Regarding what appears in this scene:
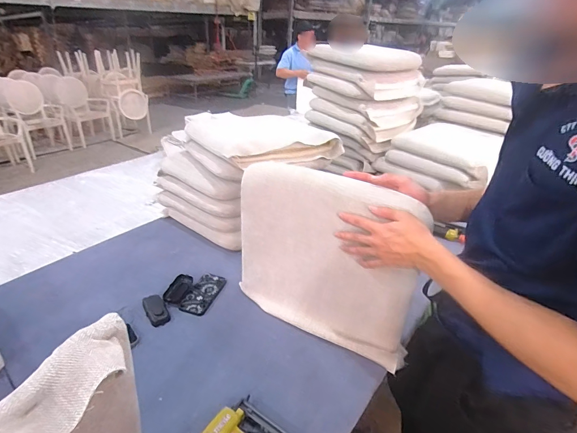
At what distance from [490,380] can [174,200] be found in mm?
1136

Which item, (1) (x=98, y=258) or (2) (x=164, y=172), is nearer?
(1) (x=98, y=258)

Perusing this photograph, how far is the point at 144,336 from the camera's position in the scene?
32.49 inches

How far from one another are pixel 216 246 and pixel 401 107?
1308mm

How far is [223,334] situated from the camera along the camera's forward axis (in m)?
0.827

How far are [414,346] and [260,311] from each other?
2.364ft

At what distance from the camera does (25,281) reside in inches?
36.87

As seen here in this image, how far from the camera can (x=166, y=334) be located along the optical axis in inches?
32.90

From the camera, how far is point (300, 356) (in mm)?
804

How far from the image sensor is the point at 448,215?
72.2cm

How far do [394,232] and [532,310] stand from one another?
22.5cm

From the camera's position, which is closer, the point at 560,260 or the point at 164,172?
the point at 560,260

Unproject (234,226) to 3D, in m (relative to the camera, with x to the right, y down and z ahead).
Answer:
(-0.195, 0.035, 1.159)

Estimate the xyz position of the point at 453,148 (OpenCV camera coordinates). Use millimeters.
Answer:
(772, -324, 1681)

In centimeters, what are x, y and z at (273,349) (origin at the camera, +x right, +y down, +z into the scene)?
(-3.9, 32.2, 80.7)

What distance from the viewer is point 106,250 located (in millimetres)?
1135

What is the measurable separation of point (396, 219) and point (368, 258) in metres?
0.114

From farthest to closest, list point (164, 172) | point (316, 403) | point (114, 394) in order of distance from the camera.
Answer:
point (164, 172)
point (316, 403)
point (114, 394)

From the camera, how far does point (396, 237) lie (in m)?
0.634

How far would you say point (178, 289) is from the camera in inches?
37.59

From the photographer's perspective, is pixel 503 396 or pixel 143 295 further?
pixel 143 295

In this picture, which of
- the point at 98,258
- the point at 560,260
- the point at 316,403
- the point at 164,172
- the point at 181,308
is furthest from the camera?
the point at 164,172

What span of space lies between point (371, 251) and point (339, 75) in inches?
53.51
